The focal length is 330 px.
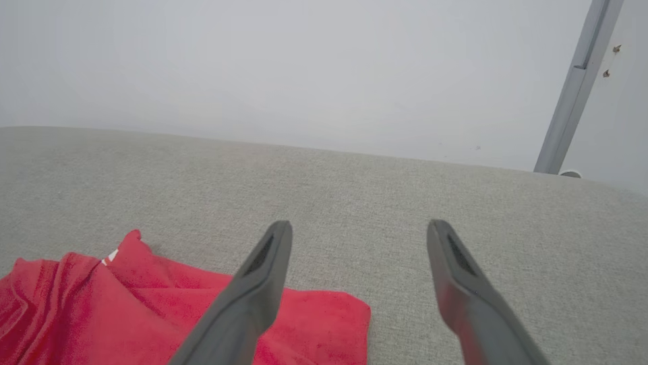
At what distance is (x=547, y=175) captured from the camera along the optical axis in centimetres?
37.4

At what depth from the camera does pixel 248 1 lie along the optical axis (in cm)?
52.7

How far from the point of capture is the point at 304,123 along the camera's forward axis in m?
0.623

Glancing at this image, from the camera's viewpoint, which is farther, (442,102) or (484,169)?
(442,102)

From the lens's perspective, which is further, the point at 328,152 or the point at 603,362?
the point at 328,152

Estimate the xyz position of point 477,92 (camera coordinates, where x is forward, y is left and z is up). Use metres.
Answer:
(0.518, -0.248, 0.145)

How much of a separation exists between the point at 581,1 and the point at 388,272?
18.51 inches

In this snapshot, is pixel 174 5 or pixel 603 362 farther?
pixel 174 5

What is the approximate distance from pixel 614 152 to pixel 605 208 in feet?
1.007

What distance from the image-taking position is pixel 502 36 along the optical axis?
18.35 inches

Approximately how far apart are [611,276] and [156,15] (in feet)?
2.319

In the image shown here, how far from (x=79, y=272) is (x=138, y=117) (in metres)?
0.561

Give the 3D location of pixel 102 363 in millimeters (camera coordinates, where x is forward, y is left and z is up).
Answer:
(167, 105, -86)

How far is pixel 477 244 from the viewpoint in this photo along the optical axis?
279 millimetres

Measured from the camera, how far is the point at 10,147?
525mm

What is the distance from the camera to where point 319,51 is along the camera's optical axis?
1.786ft

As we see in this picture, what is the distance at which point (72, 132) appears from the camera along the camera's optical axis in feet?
1.824

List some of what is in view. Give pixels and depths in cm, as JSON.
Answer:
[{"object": "shirt", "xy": [122, 327], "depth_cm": 18.0}, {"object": "wall", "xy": [257, 31], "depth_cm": 55.1}]
